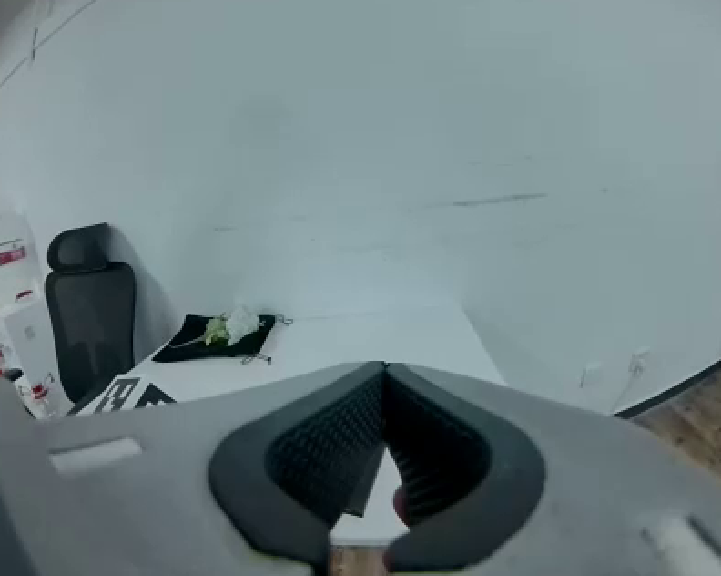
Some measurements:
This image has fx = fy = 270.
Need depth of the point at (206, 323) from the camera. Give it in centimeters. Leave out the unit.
85.9

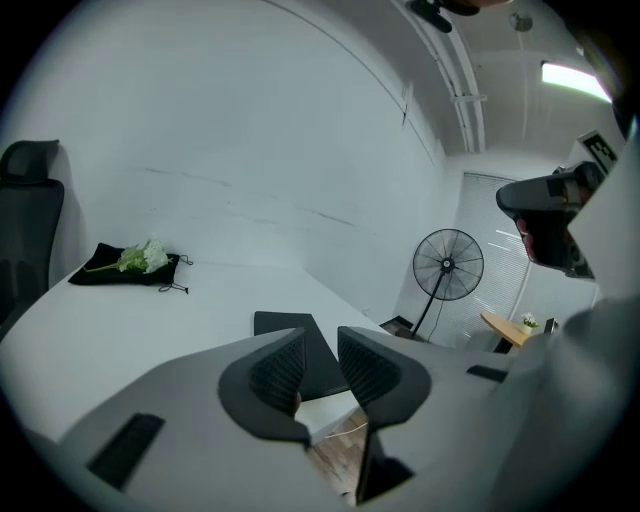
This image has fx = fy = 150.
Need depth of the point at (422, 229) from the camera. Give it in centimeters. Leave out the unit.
161.0

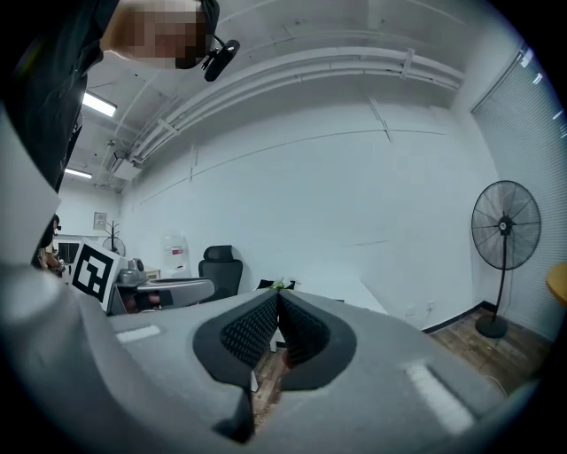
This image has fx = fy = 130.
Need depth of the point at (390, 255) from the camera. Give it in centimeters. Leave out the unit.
95.5

